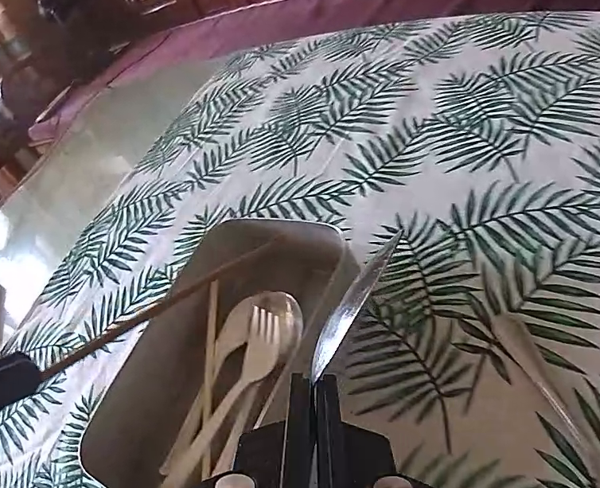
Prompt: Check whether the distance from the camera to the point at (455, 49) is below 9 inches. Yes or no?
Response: no

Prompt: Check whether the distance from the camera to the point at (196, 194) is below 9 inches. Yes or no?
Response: no

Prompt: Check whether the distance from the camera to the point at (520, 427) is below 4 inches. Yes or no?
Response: no

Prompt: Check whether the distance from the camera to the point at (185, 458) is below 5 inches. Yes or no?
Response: no

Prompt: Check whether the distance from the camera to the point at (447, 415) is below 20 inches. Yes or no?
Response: yes

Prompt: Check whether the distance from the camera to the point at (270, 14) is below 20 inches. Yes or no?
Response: no

